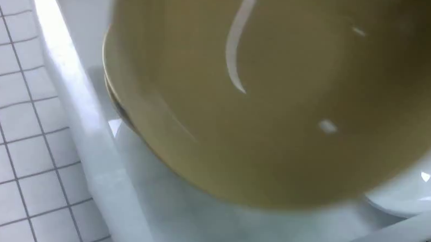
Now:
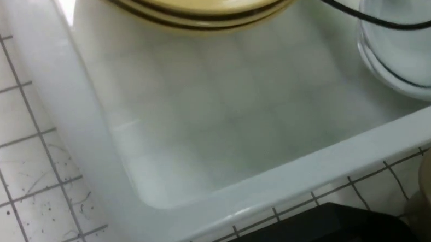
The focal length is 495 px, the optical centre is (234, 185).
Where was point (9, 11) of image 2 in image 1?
[81, 148]
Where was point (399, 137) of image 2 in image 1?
out of view
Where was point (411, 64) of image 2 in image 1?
[392, 189]
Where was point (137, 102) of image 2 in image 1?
[164, 220]
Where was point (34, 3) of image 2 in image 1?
[100, 143]
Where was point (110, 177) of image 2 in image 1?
out of view
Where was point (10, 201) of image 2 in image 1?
out of view
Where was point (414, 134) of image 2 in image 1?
out of view
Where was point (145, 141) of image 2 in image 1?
out of view
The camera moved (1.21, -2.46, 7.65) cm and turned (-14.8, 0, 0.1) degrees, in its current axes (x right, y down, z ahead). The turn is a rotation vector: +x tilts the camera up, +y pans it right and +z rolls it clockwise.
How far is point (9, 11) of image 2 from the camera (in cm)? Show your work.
Match in image 1: (81, 148)
Lens distortion: small
Without the rotation = (81, 148) rotated by (14.8, 0, -0.1) degrees = (72, 14)
Parallax in x = 72 - 9 = 63 px
Pixels from centre = 72 - 234 = -162 px
Depth = (focal length * move right - pixels from centre * move ahead) / parallax = (495 * 1.21 - (-162) * 7.65) / 63 = (598.95 - (-1239.3)) / 63 = 1838.25 / 63 = 29.2 cm
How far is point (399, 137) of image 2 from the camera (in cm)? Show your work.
Match in image 1: out of view, so can't triangulate
Depth ≈ 31.6 cm
